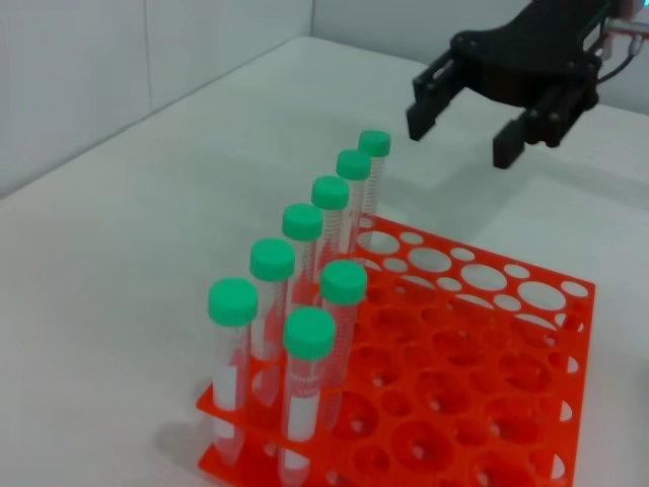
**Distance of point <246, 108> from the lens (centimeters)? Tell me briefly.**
Point <246, 108> is at a depth of 70 centimeters.

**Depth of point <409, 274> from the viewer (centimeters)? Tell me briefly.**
The estimated depth of point <409, 274> from the camera is 39 centimeters.

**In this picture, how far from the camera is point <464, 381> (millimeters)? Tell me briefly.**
The depth of point <464, 381> is 316 millimeters.

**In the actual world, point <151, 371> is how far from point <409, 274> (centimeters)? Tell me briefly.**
A straight line from point <151, 371> to point <409, 274> would be 17 centimeters long.

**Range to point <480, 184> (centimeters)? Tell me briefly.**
The camera is separated from point <480, 184> by 61 centimeters.

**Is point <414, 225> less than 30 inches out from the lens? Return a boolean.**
True

